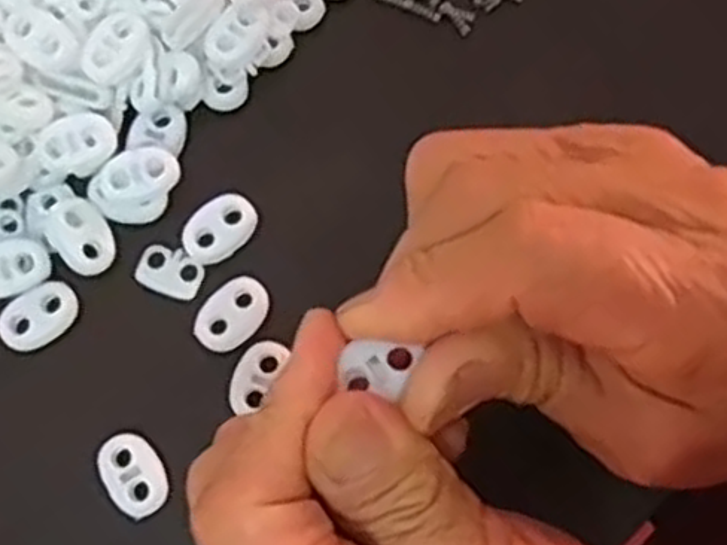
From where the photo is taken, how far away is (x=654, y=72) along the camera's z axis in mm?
372

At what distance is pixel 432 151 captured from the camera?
20.6 cm

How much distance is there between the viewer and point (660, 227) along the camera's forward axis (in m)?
0.18

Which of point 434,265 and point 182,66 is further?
point 182,66

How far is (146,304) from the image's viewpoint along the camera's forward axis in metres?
0.28

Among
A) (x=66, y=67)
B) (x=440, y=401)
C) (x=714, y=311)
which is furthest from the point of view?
(x=66, y=67)

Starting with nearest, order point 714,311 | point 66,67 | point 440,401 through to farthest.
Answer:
1. point 714,311
2. point 440,401
3. point 66,67

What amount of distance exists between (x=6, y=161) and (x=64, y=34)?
1.51 inches

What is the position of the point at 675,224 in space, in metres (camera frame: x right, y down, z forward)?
(0.056, -0.009, 0.178)

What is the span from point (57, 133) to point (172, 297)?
0.06 m

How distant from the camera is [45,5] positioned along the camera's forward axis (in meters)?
0.28

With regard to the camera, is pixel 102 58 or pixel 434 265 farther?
pixel 102 58

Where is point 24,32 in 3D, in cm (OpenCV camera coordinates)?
(-9.4, -6.7, 27.5)

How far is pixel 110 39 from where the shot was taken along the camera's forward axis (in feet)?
0.91

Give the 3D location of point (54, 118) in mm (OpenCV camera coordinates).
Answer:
(-87, -43, 279)

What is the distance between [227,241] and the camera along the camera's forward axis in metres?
0.28

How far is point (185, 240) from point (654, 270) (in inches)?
5.98

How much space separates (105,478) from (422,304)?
0.12m

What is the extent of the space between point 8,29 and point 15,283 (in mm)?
71

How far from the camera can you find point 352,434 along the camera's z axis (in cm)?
18.7

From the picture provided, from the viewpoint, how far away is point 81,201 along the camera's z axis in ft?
0.93

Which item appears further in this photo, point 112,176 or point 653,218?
point 112,176

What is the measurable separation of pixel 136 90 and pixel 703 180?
0.17 meters
